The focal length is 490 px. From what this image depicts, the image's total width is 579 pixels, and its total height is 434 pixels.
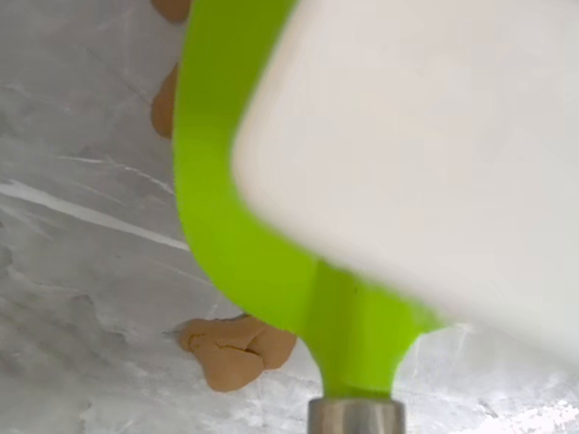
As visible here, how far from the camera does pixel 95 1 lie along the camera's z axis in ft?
0.704

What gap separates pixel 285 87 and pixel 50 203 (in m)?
0.181

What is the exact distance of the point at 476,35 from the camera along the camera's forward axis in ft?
0.153

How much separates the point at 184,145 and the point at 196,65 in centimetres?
1.5

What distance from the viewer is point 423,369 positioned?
0.200 meters

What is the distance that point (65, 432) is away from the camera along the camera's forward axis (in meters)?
0.196

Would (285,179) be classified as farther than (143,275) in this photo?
No

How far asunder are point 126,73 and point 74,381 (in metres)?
0.114

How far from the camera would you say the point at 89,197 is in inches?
8.12

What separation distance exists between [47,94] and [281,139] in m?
0.188

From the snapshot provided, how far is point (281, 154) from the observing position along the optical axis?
0.048 meters

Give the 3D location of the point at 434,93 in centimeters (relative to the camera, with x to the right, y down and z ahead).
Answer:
(1.4, -1.0, 4.6)

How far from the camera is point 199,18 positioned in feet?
0.347

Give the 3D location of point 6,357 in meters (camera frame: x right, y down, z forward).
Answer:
(-0.107, 0.052, 0.199)

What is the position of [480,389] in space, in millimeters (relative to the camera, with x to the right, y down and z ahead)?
(83, 70, 200)

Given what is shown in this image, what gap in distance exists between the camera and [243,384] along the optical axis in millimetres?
198

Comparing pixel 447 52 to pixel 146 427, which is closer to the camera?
pixel 447 52

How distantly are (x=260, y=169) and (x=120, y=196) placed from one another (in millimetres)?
169

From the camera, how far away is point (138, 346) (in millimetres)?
200

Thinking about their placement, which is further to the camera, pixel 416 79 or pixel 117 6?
pixel 117 6
